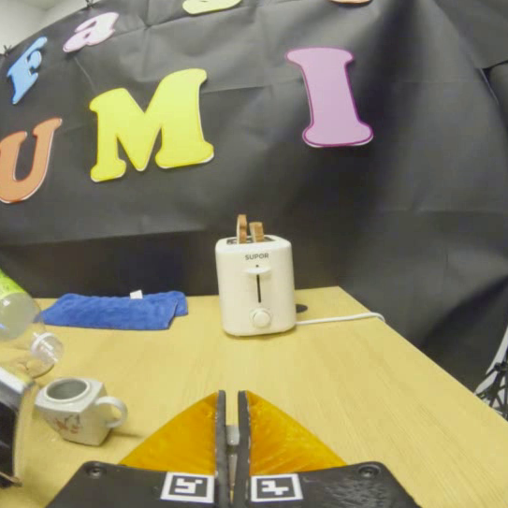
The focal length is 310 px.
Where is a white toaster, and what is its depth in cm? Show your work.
Location: (256, 293)
Edge pixels: (218, 288), (293, 282)
Size in pixels = sqrt((293 - 218)^2 + (288 - 282)^2) = 75 px
Actual size: about 12.1 cm
Distance = focal length * actual size / size in pixels = 310 * 12.1 / 75 = 50.0 cm
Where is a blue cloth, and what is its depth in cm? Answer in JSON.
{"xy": [78, 312], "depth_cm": 64.3}
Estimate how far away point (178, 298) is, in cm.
73.9
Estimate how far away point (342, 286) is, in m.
0.73
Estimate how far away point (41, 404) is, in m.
0.21
